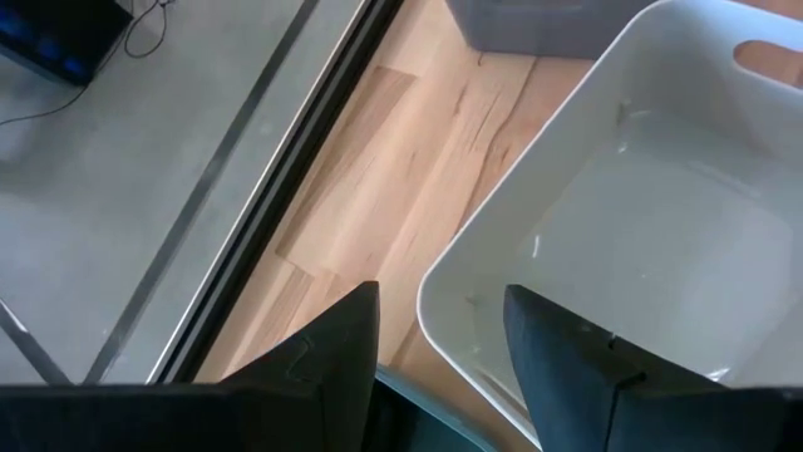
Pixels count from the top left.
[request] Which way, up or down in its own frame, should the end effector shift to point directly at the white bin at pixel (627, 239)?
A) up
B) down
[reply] B
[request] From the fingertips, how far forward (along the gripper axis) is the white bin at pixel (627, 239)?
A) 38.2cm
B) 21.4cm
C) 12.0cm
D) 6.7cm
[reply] C
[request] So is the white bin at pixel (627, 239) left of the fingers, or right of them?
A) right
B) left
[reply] A
